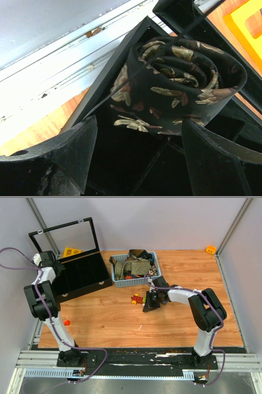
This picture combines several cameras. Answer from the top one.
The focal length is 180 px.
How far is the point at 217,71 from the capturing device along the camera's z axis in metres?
0.14

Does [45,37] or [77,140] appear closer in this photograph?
[77,140]

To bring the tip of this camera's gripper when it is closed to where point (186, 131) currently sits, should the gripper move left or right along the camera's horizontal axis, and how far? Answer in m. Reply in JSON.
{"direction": "right", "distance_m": 0.035}

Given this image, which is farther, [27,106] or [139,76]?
[27,106]

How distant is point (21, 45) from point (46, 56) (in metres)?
0.03

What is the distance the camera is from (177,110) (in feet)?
0.42

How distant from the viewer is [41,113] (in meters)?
0.23

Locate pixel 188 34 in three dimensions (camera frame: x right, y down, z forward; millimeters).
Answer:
(50, -56, 152)

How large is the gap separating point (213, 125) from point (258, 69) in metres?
0.14

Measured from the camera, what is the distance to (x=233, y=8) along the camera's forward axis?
25.8cm

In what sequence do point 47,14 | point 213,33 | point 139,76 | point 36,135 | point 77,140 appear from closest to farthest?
1. point 77,140
2. point 139,76
3. point 213,33
4. point 36,135
5. point 47,14

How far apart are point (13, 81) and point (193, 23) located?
219mm

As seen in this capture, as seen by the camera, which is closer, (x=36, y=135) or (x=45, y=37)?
(x=36, y=135)

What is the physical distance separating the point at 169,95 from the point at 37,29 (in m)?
0.20

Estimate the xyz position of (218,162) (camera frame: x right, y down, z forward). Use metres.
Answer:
(0.040, 0.030, 0.078)

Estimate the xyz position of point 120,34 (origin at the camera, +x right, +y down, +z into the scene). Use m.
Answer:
(-0.016, -0.095, 0.267)

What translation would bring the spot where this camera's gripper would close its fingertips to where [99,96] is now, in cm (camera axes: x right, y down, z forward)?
(-3.3, -2.0, 0.7)

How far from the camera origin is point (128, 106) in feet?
0.48

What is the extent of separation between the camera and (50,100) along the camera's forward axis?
233 millimetres

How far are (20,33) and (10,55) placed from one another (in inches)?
1.21

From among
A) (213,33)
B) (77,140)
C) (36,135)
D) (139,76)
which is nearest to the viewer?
(77,140)

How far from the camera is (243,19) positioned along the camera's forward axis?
24.8 cm

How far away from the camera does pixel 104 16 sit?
26.1cm

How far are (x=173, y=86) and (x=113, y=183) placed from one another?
0.13 meters

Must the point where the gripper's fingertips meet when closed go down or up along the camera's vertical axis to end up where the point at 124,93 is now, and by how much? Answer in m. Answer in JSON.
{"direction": "up", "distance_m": 0.023}

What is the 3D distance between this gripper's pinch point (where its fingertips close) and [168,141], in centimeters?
5.6

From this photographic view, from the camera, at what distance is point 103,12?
259 millimetres
